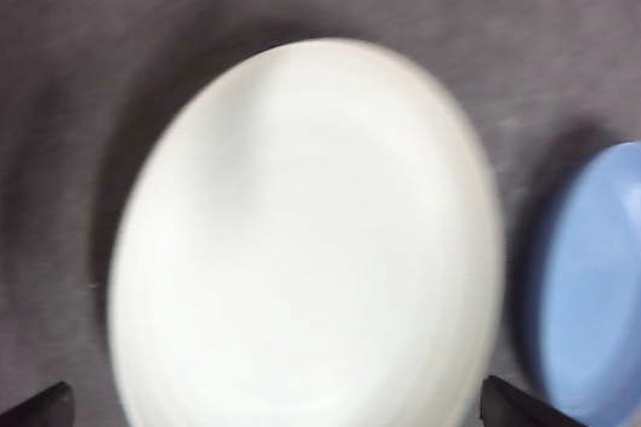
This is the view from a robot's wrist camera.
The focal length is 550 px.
[request] How far to go forward till I'm level with the white plate at (x=300, y=286)? Use a full sentence.
[reply] The remaining forward travel before the fingers are even with the white plate at (x=300, y=286) is 12.0 centimetres.
[request] The blue plate at (x=600, y=286): how far in front of the fingers, along the direction the hand points? Use a full sentence.
[reply] To be level with the blue plate at (x=600, y=286), the gripper must still advance 24.6 centimetres.
[request] Is the blue plate at (x=600, y=286) leftward or rightward of the gripper? Use a full sentence.
[reply] For alignment with the blue plate at (x=600, y=286), the direction of travel is right.
